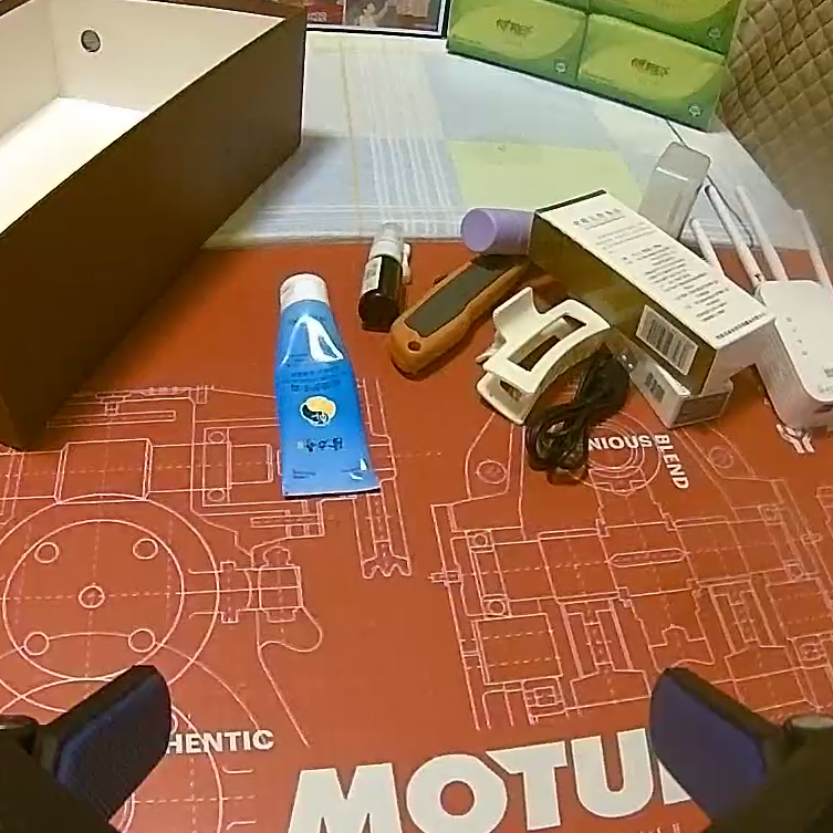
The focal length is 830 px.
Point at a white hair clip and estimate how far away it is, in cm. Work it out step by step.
Location: (533, 345)
Edge pixels: (496, 309), (559, 376)
Span in pixels = sqrt((559 - 496)^2 + (376 - 309)^2) = 92 px
Real span: about 5.0 cm
Distance from the camera = focal length * real span / span in pixels = 830 * 5.0 / 92 = 45.1 cm
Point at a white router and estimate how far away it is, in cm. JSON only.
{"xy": [810, 340], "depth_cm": 44.2}
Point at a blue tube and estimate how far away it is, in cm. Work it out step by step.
Location: (318, 373)
Edge pixels: (275, 392), (357, 380)
Span in pixels = sqrt((357 - 275)^2 + (392 - 380)^2) = 83 px
Real span: about 4.3 cm
Distance from the camera = focal length * real span / span in pixels = 830 * 4.3 / 83 = 43.0 cm
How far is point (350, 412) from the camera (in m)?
0.42
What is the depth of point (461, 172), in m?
0.59
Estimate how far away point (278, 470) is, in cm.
39.7
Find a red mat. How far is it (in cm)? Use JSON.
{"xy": [434, 594], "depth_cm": 36.2}
